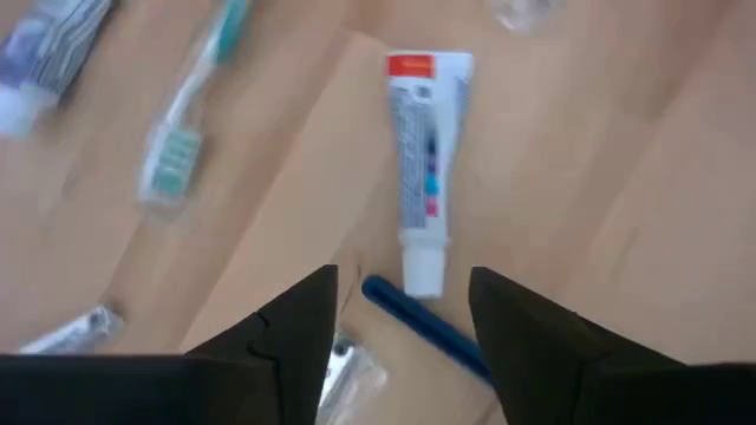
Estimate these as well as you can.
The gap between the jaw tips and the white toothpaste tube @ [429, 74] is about 92mm.
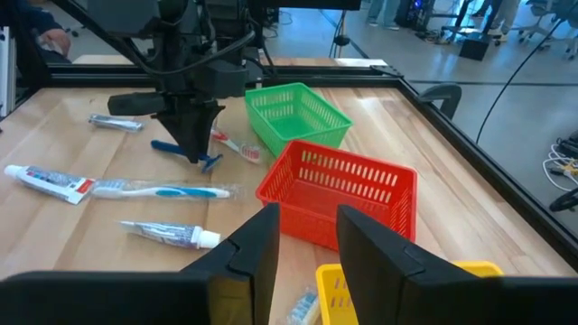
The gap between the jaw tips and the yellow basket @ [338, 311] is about 180mm.
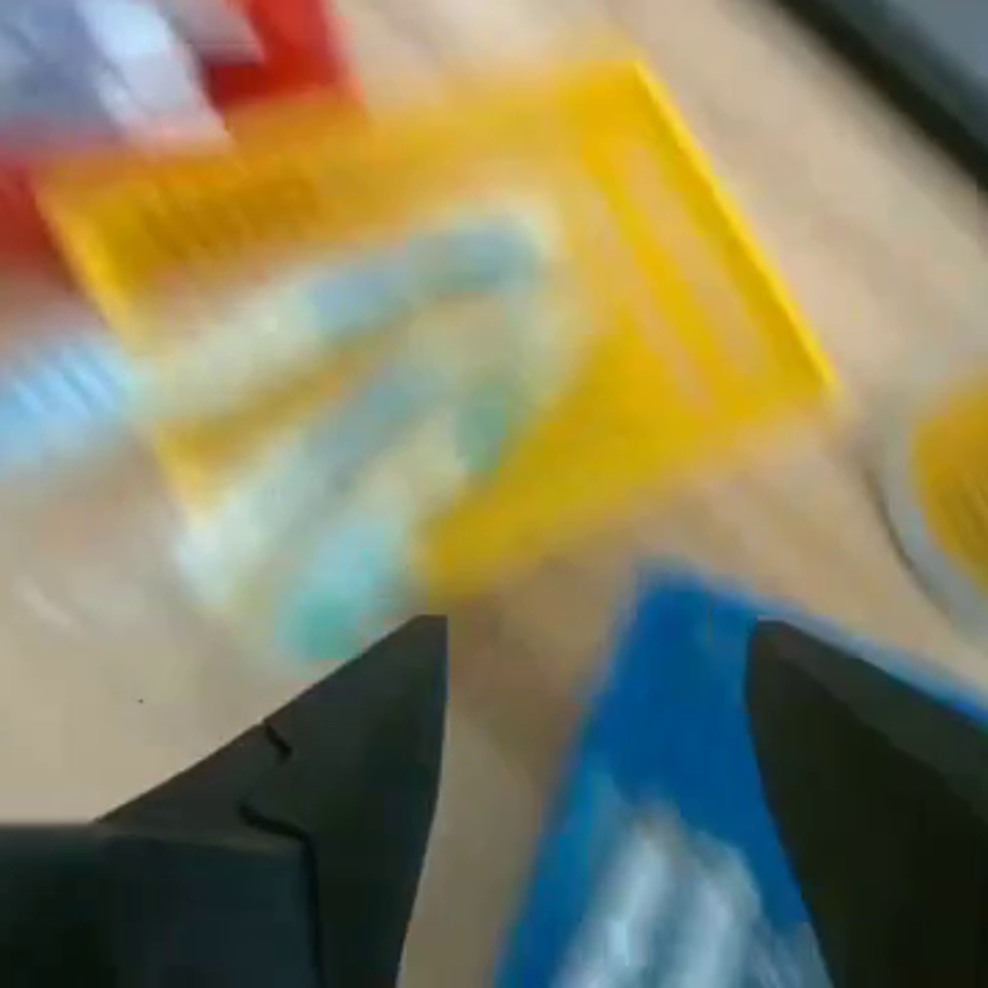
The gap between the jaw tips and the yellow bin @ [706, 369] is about 156mm.
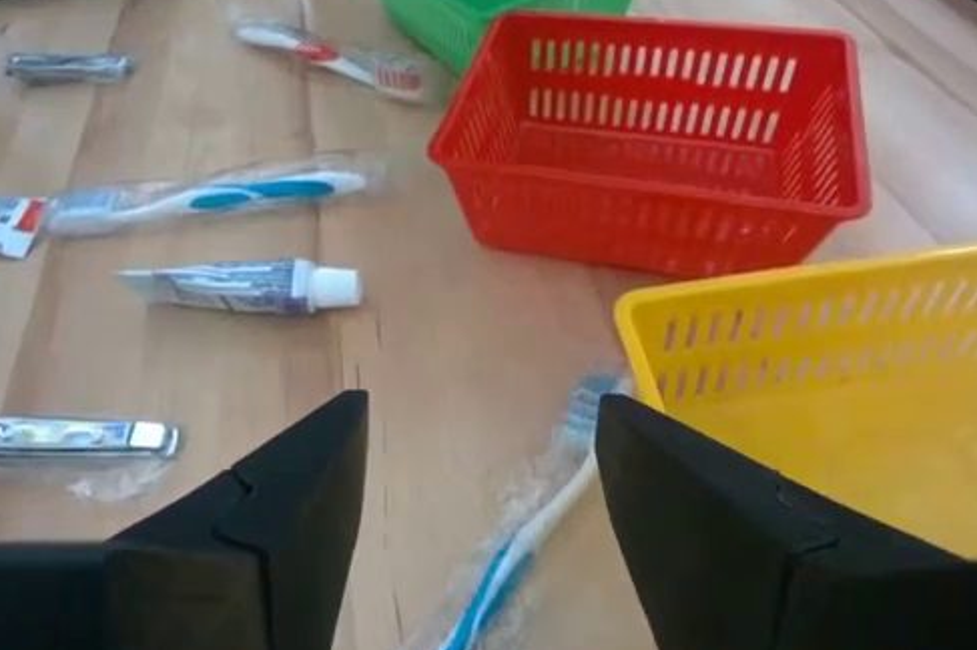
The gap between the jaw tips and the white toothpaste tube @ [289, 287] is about 173mm.
